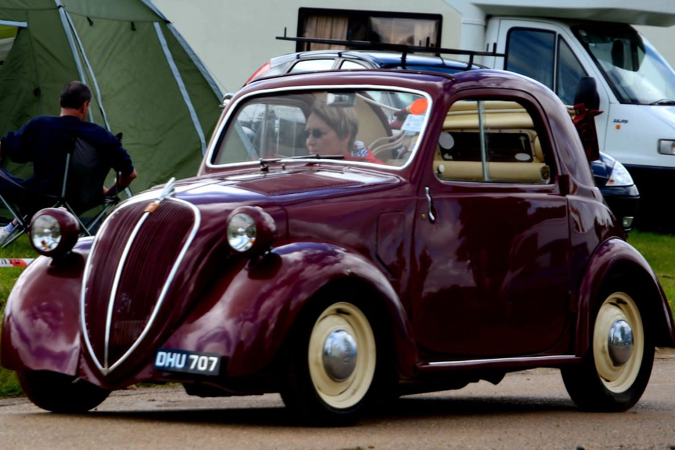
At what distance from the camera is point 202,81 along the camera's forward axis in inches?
1087

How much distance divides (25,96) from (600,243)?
1321 centimetres

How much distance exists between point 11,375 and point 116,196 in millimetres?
7800

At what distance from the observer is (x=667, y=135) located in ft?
97.6

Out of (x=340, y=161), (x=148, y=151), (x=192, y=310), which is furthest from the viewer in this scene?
(x=148, y=151)

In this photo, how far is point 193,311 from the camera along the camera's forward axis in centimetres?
1100

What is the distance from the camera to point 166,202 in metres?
11.7

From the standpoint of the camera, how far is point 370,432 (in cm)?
1120

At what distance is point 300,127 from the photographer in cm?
1378

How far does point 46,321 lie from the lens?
11711 millimetres

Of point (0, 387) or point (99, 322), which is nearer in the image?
point (99, 322)

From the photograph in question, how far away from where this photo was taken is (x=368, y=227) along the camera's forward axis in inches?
470

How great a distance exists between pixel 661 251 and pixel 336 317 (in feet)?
58.2

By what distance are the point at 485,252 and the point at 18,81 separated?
14.3 metres

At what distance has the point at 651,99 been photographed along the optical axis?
30468mm

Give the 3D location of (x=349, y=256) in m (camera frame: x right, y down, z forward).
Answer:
(0.05, 0.13, 11.41)

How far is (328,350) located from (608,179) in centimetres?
1405

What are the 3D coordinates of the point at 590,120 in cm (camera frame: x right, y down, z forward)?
(208, -86, 2216)

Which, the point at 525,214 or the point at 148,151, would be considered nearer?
the point at 525,214

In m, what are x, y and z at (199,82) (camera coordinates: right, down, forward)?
(-1.41, -1.46, 27.58)

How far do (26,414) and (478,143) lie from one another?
2694 mm

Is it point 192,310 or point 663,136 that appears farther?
point 663,136

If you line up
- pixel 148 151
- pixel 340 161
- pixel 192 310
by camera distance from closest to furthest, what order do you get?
pixel 192 310 < pixel 340 161 < pixel 148 151
